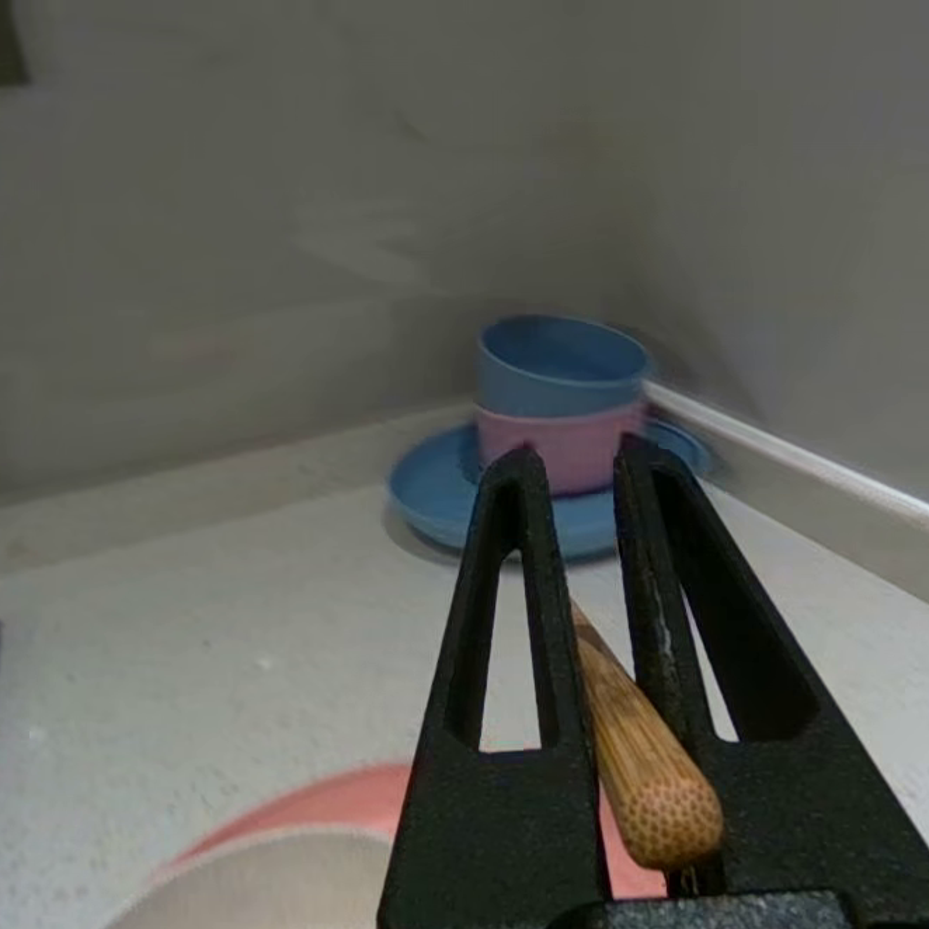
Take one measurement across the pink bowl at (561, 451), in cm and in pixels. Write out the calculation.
True size ≈ 4.3 cm
Edges: (560, 417), (564, 493)
Apparent size = √((564 - 560)² + (493 - 417)²) = 76 px
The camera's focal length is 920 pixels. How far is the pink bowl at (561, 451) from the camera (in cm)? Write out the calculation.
Distance = focal length · true size / apparent size = 920 · 4.3 / 76 = 52.1 cm
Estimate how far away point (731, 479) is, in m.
0.556
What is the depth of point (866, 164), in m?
0.426
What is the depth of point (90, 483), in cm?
55.8
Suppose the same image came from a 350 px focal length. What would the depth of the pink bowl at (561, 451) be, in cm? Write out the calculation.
Distance = focal length · true size / apparent size = 350 · 4.3 / 76 = 19.8 cm
